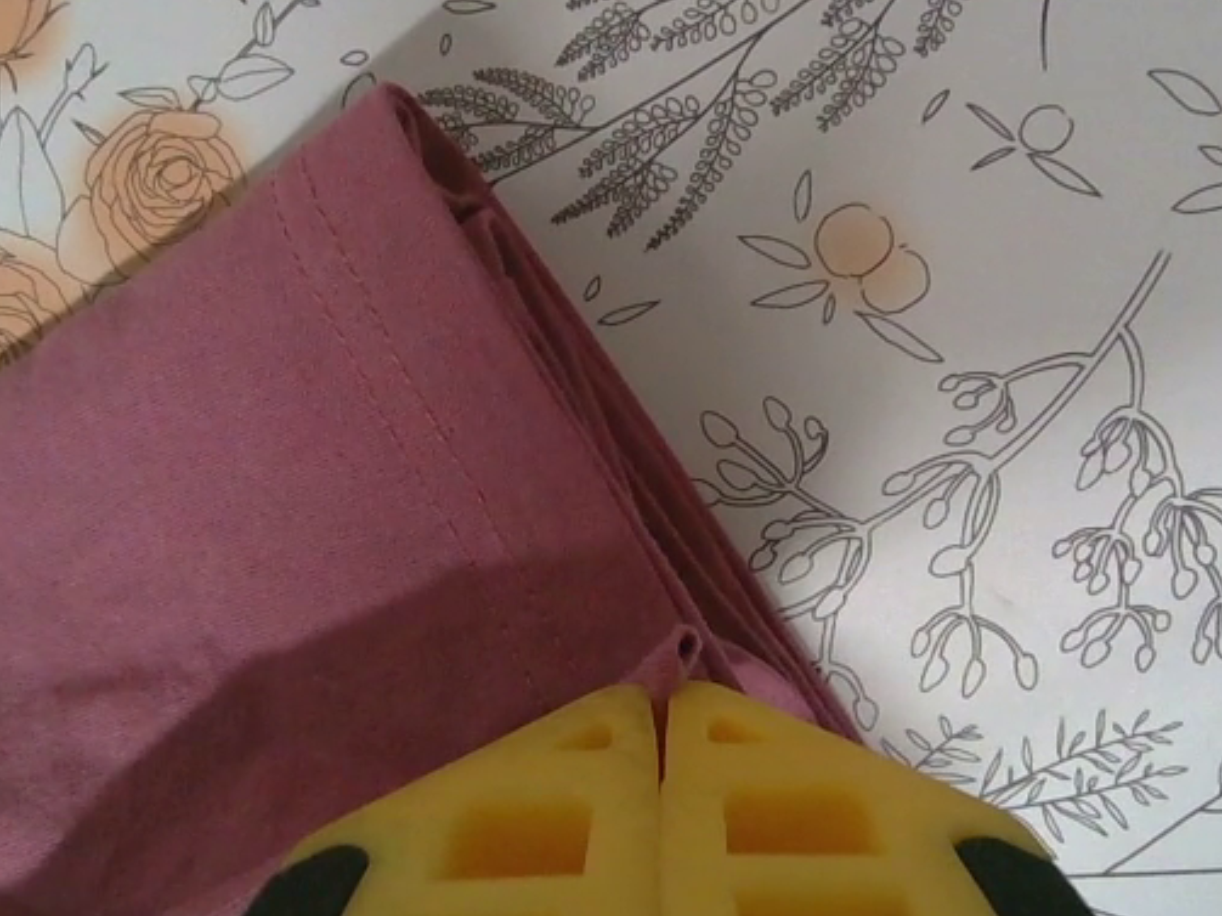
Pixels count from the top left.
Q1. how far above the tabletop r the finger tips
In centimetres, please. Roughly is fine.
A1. approximately 5 centimetres

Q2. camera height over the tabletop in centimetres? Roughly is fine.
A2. approximately 14 centimetres

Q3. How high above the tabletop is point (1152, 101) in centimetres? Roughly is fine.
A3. approximately 0 centimetres

